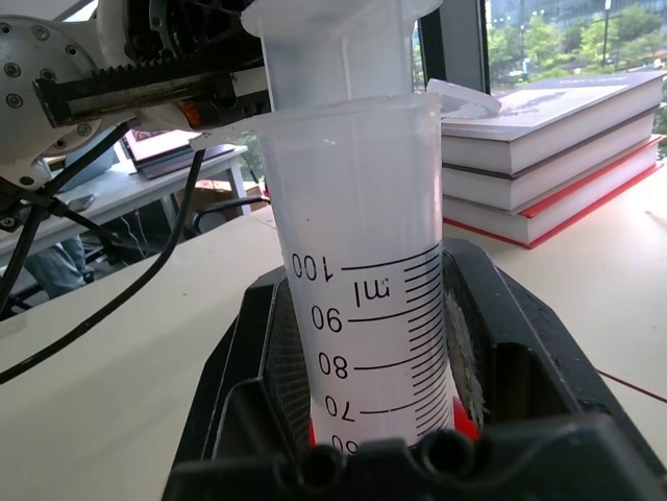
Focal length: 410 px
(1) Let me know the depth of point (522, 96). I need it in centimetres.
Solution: Approx. 48 centimetres
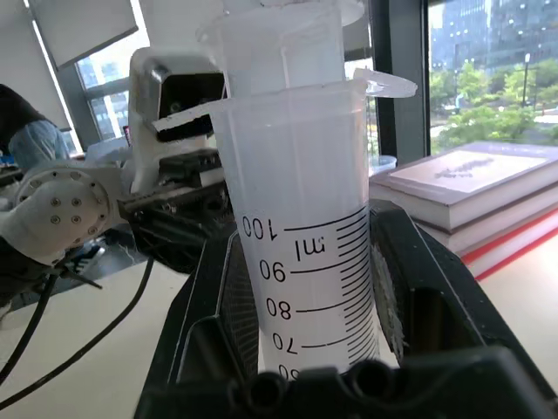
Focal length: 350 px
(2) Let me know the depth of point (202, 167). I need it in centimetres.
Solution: Approx. 16 centimetres
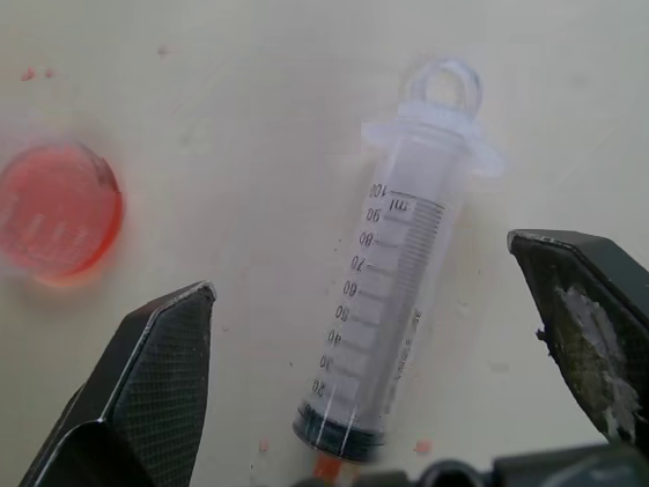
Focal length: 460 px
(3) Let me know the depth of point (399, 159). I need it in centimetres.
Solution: Approx. 16 centimetres
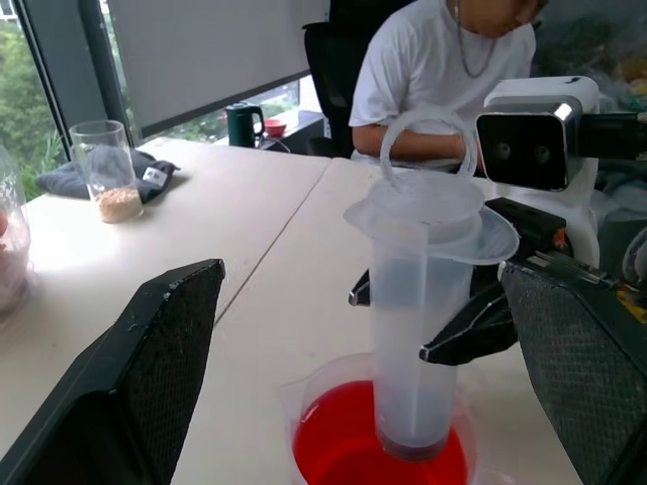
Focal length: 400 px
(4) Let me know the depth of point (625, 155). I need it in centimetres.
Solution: Approx. 16 centimetres
